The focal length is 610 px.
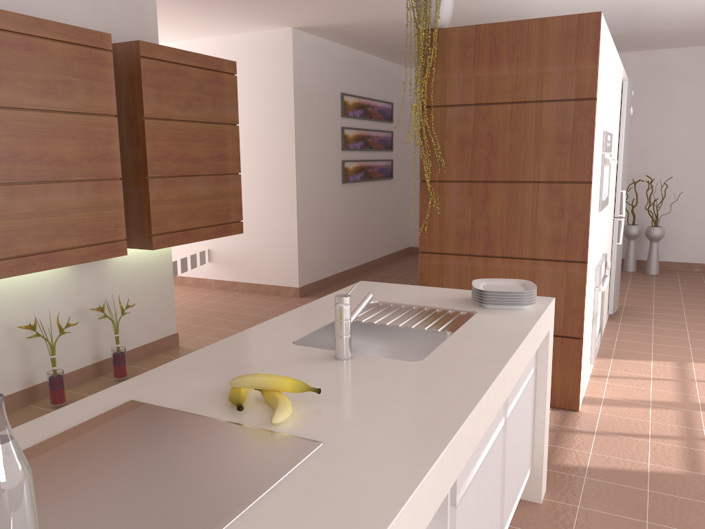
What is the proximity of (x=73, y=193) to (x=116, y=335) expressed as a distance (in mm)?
978

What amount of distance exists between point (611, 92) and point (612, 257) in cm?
160

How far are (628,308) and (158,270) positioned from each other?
13.0ft

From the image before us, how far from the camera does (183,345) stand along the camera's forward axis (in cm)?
444

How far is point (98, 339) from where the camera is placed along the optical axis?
3.80 m

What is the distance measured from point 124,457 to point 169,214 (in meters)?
2.83

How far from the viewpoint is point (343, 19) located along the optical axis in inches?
206

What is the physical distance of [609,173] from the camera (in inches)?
155

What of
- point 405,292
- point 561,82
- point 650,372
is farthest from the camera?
point 650,372

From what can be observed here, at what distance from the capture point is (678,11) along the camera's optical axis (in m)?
5.05

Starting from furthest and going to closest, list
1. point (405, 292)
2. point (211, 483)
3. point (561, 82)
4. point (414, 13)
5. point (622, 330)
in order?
point (622, 330) → point (414, 13) → point (561, 82) → point (405, 292) → point (211, 483)

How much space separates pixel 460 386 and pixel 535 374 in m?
0.94

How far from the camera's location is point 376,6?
4779 millimetres

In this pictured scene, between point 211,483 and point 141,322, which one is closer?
point 211,483

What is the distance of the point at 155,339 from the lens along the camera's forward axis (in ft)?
13.9

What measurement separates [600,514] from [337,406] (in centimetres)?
151

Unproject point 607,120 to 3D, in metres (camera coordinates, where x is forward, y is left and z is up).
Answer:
(3.64, -1.52, 0.86)

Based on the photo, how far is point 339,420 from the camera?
4.13 ft

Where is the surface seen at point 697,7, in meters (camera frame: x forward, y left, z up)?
(4.93, -2.79, 2.07)

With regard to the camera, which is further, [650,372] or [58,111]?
[650,372]

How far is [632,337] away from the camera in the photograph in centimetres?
451

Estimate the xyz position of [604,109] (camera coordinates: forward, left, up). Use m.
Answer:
(3.37, -1.39, 0.86)
